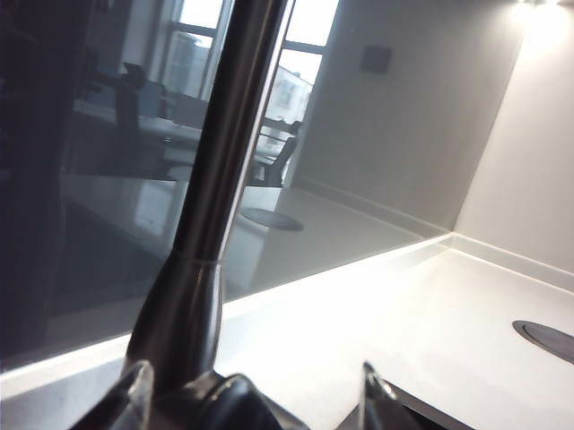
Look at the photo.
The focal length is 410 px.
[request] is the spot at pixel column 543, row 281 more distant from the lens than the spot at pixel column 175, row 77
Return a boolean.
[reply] True
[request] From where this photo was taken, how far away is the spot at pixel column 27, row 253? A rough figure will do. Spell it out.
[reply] Eight inches.
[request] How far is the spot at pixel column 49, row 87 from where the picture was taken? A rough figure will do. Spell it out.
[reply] Seven inches.
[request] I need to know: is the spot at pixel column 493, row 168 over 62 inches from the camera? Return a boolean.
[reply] False
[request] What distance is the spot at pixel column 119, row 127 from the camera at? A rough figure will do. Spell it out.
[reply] Nine inches.
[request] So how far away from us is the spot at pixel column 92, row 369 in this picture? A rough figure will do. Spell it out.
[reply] Nine inches.
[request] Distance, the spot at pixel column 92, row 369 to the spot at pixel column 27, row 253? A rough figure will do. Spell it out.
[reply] Three inches.
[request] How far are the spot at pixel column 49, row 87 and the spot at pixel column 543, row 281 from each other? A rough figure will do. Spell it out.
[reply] Forty-seven inches.
